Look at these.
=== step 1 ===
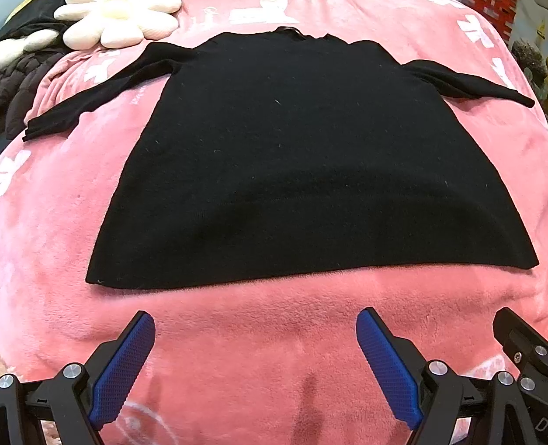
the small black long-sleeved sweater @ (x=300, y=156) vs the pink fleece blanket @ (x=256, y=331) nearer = pink fleece blanket
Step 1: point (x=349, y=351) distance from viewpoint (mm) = 151
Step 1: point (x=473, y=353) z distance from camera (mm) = 141
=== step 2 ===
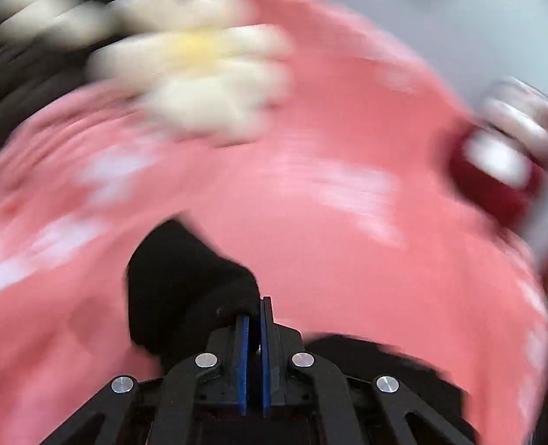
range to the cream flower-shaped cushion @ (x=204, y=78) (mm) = 590
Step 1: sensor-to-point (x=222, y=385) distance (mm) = 138
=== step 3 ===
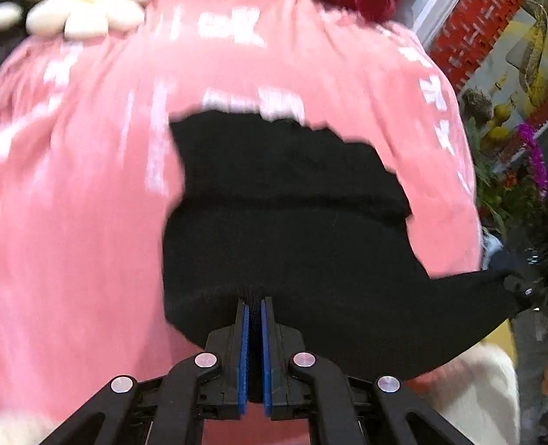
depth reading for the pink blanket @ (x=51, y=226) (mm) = 263
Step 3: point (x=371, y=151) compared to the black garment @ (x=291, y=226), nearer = black garment @ (x=291, y=226)
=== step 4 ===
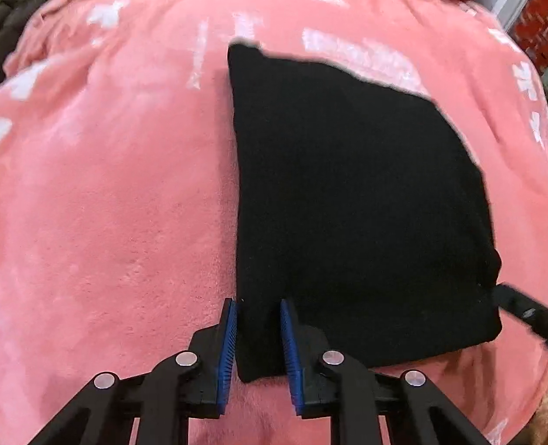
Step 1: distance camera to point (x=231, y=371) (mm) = 142
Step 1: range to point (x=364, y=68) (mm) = 344
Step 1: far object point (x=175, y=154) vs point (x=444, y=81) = point (x=444, y=81)
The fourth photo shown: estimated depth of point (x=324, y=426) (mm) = 130
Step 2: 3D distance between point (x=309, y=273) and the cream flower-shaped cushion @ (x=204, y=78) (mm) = 528
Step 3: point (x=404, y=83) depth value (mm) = 650
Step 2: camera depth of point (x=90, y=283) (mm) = 243
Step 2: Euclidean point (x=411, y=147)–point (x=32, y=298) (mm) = 977
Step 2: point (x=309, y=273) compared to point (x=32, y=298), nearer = point (x=32, y=298)
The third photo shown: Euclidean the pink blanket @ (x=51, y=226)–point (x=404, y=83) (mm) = 881
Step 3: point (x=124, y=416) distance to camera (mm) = 43
